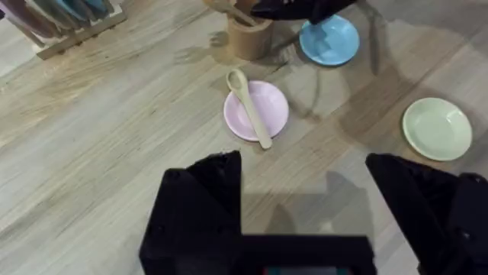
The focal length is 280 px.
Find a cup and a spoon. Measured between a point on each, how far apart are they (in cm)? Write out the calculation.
Cup: at (248, 38), depth ≈ 33.2 cm
Spoon: at (249, 108), depth ≈ 33.3 cm
Gap in the image plane ≈ 8.4 cm
Depth gap = 33.3 - 33.2 = 0.1 cm
Distance = √(gap in the image plane² + depth gap²) = √(8.4² + 0.1²) = 8.4 cm
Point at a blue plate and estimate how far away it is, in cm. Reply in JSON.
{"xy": [329, 40], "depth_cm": 37.7}
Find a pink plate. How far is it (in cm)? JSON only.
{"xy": [268, 114], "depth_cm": 34.4}
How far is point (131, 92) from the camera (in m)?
0.361
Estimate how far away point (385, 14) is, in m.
0.393
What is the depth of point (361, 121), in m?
0.345
